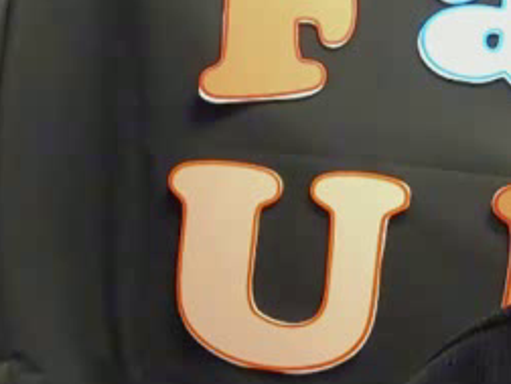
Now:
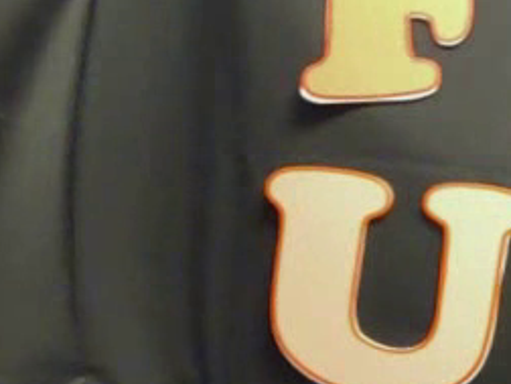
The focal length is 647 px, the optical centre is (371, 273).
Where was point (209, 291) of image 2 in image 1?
[119, 277]
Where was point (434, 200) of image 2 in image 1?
[320, 188]
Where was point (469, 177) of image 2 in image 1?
[352, 167]
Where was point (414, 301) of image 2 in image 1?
[305, 280]
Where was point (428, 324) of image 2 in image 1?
[318, 300]
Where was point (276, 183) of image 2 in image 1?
[178, 177]
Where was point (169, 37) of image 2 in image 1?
[78, 43]
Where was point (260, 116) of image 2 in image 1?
[163, 116]
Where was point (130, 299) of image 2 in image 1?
[48, 287]
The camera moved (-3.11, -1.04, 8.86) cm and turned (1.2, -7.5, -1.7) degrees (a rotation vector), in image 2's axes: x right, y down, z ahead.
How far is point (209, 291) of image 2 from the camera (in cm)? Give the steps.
Same point in image 1: (119, 277)
Lens distortion: too large to triangulate
Estimated depth ≈ 88.6 cm
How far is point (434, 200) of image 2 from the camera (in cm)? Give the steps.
Same point in image 1: (320, 188)
Lens distortion: too large to triangulate
Estimated depth ≈ 80.2 cm
